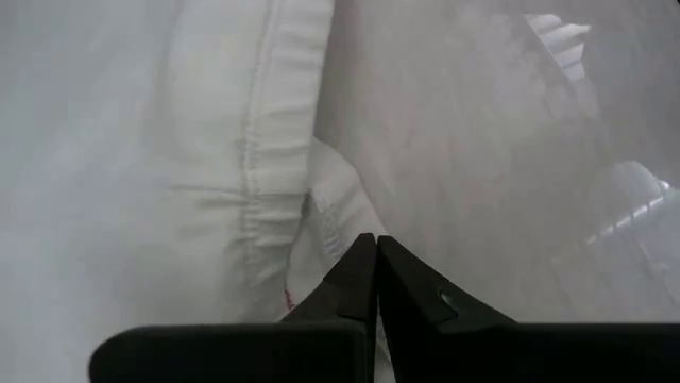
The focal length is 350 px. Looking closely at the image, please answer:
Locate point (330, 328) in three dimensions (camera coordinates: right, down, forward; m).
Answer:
(-0.001, 0.014, 0.035)

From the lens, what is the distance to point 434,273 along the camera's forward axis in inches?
3.08

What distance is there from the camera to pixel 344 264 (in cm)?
8.5

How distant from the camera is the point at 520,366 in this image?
0.036 m

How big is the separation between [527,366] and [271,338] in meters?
0.027

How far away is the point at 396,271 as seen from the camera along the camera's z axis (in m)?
0.081

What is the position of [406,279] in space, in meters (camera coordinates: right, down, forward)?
(0.014, 0.019, 0.076)

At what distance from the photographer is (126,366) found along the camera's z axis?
36 mm

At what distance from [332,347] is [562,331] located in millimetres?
24

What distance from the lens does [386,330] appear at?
0.298 ft

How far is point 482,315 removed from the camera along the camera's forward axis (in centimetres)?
6.0

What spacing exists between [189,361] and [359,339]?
0.059 feet

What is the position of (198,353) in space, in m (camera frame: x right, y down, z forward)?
(-0.015, 0.017, 0.036)

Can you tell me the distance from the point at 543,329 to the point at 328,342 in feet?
0.072

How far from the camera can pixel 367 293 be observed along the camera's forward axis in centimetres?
7.0

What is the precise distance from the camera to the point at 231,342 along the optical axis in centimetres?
3.5

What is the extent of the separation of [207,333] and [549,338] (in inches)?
1.38
